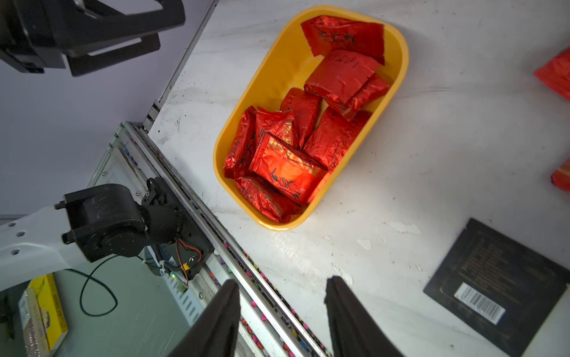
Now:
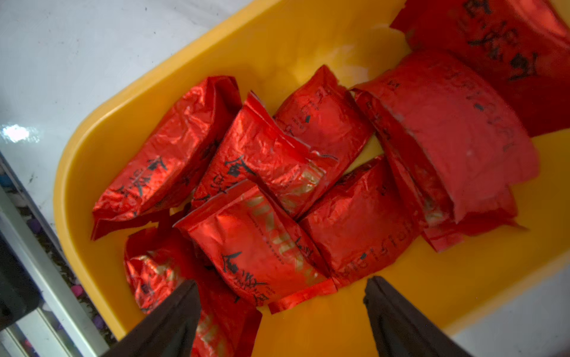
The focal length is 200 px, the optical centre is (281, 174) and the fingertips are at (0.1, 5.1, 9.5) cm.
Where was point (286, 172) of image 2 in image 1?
[281, 127]
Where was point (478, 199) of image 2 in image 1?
[353, 92]
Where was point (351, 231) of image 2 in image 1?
[324, 142]
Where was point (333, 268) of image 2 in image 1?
[326, 165]
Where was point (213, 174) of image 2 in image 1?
[257, 142]
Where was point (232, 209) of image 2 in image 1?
[265, 150]
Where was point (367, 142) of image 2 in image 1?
[320, 103]
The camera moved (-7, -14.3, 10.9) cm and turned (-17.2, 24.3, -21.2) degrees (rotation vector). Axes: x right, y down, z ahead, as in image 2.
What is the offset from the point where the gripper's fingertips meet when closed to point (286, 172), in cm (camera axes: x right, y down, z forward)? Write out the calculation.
In image 1: (281, 127)
Lens distortion: small
Corrected for the turn = (281, 127) rotated by (17.2, -24.3, 21.2) degrees = (221, 36)
Disparity in y = 36 - 172 = -136 px
Pixels from centre = 36 - 174 = -138 px
Depth = (focal length * move down - pixels from centre * move ahead) / disparity = (200 * (-14.3) - (-138) * 10.9) / (-136) = (-2860 - (-1504.2)) / (-136) = -1355.8 / (-136) = 10.0 cm
Right of the camera = (x - centre x) * depth / focal length = (286 - 281) * 10.0 / 200 = 0.2 cm
Down from the camera = (y - centre y) * depth / focal length = (172 - 174) * 10.0 / 200 = -0.1 cm
From the fingertips = (right, down, depth) - fingertips = (0.2, -0.1, 10.0) - (0.1, 5.1, 9.5) = (0.1, -5.2, 0.5) cm
Between the fingers? no
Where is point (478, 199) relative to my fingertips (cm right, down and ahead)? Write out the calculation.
In image 1: (353, 92)
Lens distortion: small
Corrected for the turn = (353, 92) rotated by (17.2, -24.3, 21.2) degrees = (308, 43)
Disparity in x = 308 - 478 = -170 px
Pixels from centre = 308 - 281 = 27 px
Depth = (focal length * move right - pixels from centre * move ahead) / disparity = (200 * (-7) - 27 * 10.9) / (-170) = (-1400 - 294.3) / (-170) = -1694.3 / (-170) = 10.0 cm
Right of the camera = (x - centre x) * depth / focal length = (478 - 281) * 10.0 / 200 = 9.8 cm
Down from the camera = (y - centre y) * depth / focal length = (199 - 174) * 10.0 / 200 = 1.2 cm
From the fingertips = (right, down, depth) - fingertips = (9.8, 1.2, 10.0) - (0.1, 5.1, 9.5) = (9.7, -3.9, 0.5) cm
Between the fingers? no
